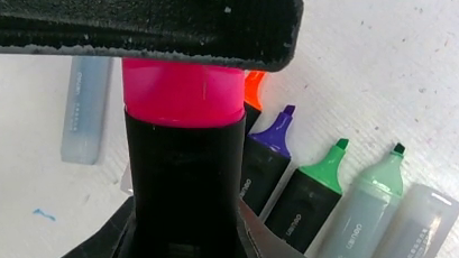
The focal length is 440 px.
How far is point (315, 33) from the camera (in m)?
0.252
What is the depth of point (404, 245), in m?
0.221
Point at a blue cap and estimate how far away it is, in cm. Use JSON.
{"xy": [273, 138], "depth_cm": 24.0}
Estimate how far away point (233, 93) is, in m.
0.096
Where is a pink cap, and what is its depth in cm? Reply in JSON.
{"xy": [180, 94], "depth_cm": 9.2}
